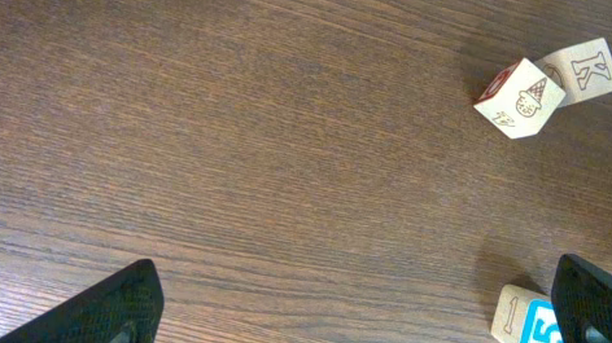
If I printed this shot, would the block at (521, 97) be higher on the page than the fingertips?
yes
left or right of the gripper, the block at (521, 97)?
right
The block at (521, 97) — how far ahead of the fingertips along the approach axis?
13.7 centimetres
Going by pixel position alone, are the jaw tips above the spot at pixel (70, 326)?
yes
